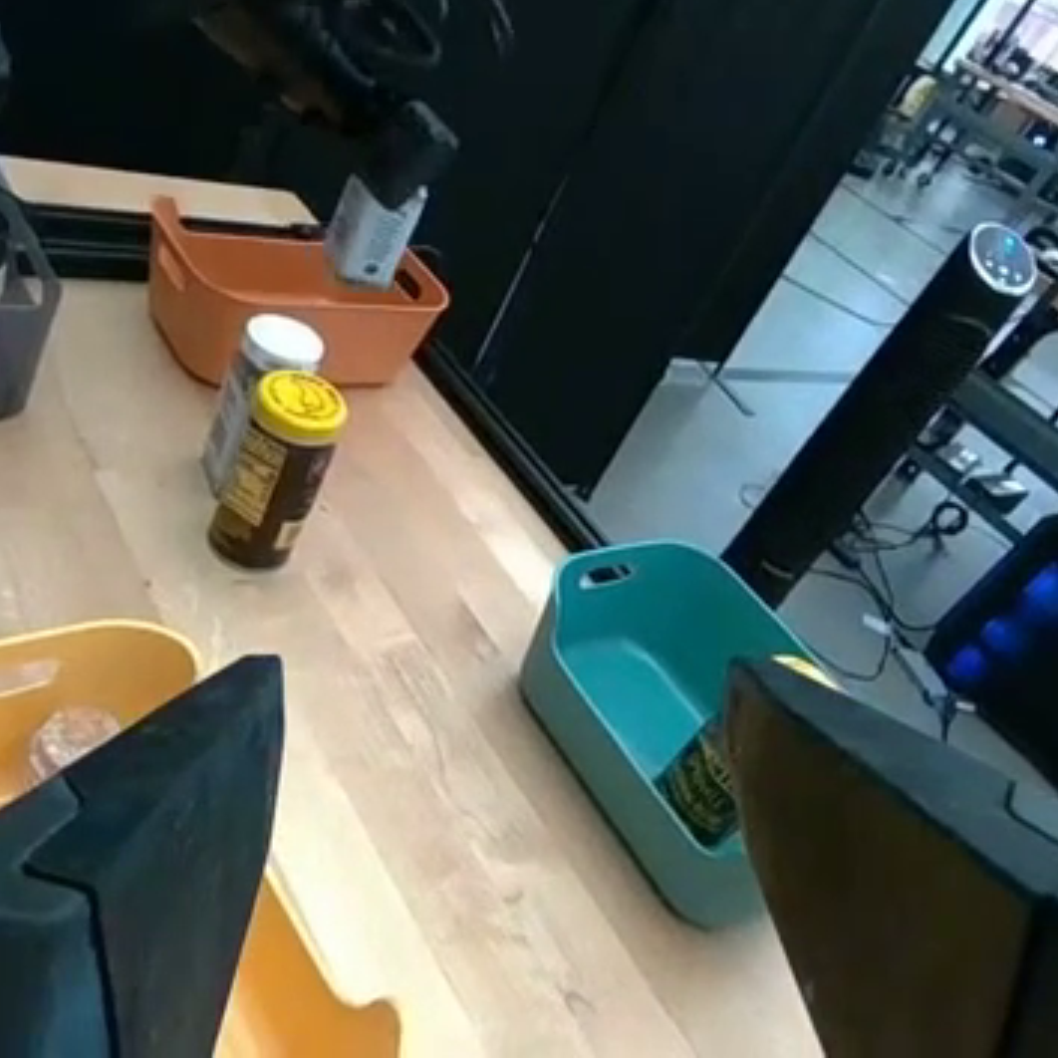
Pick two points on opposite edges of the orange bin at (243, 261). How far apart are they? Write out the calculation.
Physical size: about 19.2 cm
Opposite edges: (150, 282), (415, 343)
Size in pixels = sqrt((415 - 150)^2 + (343 - 282)^2) = 272 px
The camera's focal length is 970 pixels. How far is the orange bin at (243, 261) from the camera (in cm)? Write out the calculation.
Depth = focal length * physical size / size in pixels = 970 * 19.2 / 272 = 68.5 cm
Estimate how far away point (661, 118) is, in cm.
165.0
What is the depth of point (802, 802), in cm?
8.6
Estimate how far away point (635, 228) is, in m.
1.809
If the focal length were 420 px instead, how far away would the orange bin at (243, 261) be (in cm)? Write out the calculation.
Depth = focal length * physical size / size in pixels = 420 * 19.2 / 272 = 29.6 cm
